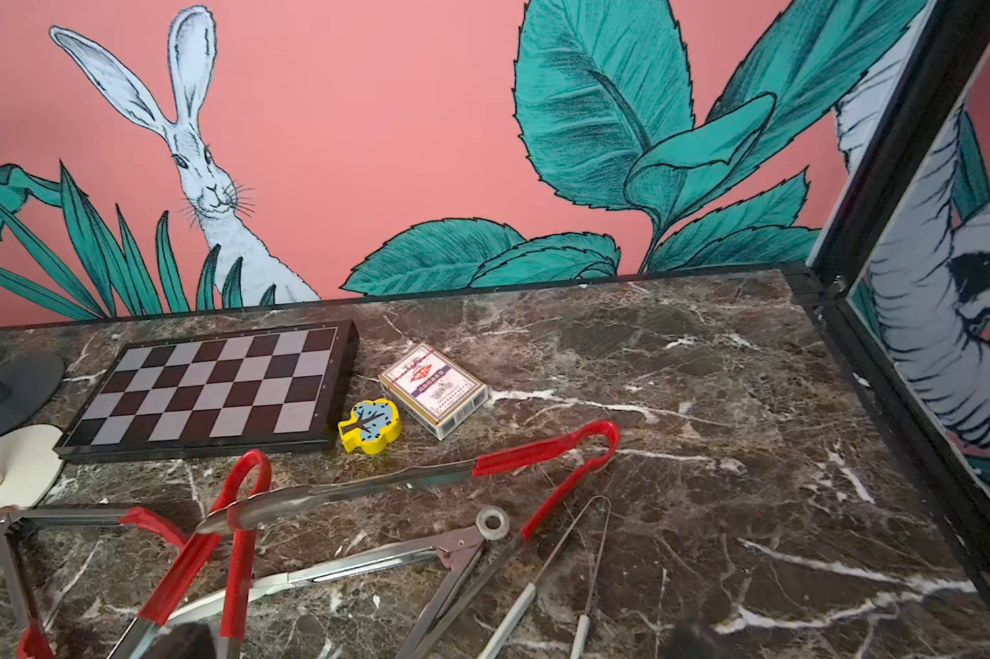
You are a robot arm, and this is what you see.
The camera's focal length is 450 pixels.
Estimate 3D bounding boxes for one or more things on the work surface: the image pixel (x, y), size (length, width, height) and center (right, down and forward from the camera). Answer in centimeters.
1. yellow toy: [372, 425]; [5.3, 4.4, 1.6]; [-11.1, 8.7, 39.3] cm
2. playing card box: [434, 390]; [8.9, 6.3, 2.0]; [-5.9, 5.7, 41.8] cm

